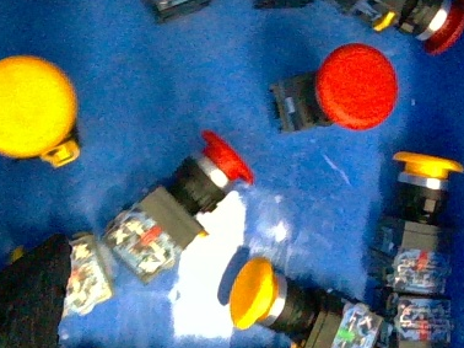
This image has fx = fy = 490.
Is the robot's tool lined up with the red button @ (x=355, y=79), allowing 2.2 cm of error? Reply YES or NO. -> NO
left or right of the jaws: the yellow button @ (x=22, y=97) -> left
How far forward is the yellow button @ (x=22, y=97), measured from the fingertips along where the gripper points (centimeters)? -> 9.3 cm
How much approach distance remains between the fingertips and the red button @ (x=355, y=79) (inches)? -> 5.0 in
